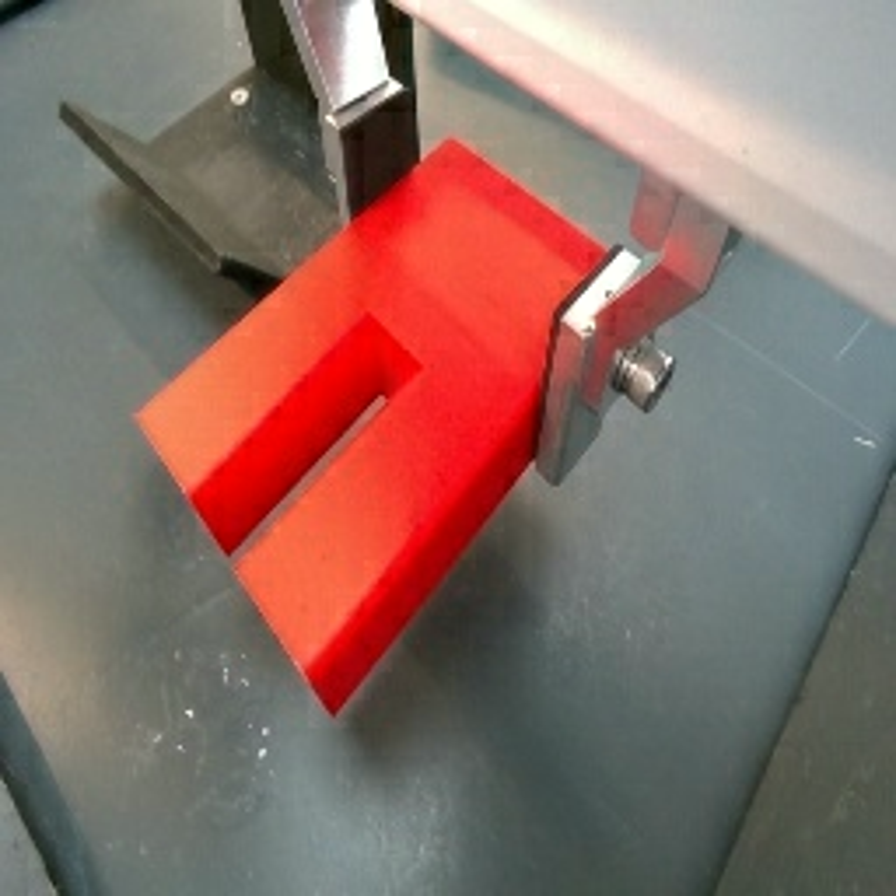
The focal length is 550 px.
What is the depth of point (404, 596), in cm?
11.4
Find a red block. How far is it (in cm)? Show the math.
Location: (439, 299)
Opposite edges: (255, 312), (497, 502)
Span in the image = sqrt((497 - 255)^2 + (502 - 312)^2) = 308 px
True span ≈ 7.0 cm
Depth = focal length * true span / span in the image = 550 * 7.0 / 308 = 12.5 cm
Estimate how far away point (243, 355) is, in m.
0.132
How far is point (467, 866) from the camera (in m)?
0.145
